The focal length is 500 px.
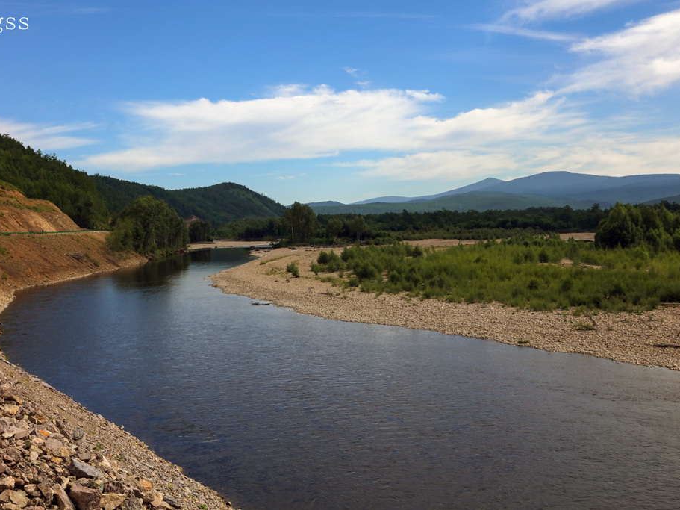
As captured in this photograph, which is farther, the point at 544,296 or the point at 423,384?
the point at 544,296

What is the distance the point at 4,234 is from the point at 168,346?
140 feet

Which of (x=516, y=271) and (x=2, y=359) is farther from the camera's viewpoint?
(x=516, y=271)

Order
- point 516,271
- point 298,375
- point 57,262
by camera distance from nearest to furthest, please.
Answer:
point 298,375 → point 516,271 → point 57,262

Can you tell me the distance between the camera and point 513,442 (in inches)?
520

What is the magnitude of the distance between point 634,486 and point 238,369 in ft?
45.4

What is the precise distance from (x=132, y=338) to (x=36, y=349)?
443 cm

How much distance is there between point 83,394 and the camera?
55.4 feet

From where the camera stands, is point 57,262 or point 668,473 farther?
point 57,262

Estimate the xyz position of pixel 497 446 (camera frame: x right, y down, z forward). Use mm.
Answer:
(4118, 5020, 13001)

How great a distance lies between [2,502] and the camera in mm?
7476

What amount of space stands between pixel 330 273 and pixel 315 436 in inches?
1594

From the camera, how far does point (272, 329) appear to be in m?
28.1

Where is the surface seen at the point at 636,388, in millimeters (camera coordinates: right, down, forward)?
(10159, 4585, 17054)

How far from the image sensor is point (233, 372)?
1961cm

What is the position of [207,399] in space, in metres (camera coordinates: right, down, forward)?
(-4.41, 4.84, 16.57)

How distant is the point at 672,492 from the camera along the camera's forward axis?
10.7 m

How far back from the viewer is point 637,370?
19213 mm

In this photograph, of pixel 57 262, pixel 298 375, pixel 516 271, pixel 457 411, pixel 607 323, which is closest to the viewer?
pixel 457 411

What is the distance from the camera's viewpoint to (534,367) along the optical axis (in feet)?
65.5

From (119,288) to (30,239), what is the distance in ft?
63.9

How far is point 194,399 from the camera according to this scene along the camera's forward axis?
54.4 ft

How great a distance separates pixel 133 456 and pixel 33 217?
7071 centimetres
